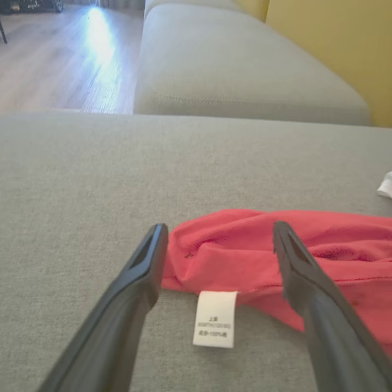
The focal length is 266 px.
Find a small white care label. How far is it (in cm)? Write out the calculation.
Pixel: (215, 326)
Endpoints: (212, 346), (216, 292)
Apparent size = √((216 − 212)² + (346 − 292)²) = 54 px
True size ≈ 3.0 cm
Distance from the camera = focal length × true size / apparent size = 266 × 3.0 / 54 = 14.8 cm
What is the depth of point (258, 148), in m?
0.33
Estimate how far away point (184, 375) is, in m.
0.15
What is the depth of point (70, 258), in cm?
19.1
